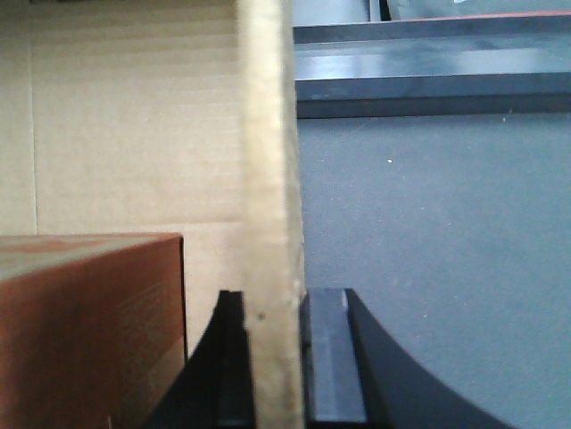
distance from camera to pixel <132, 124>: 26.0cm.
pixel <549, 231> depth estimate: 56.1cm.
shallower of pixel <517, 305> and pixel <136, 323>: Pixel <136, 323>.
depth of pixel <235, 24>: 25.6cm.
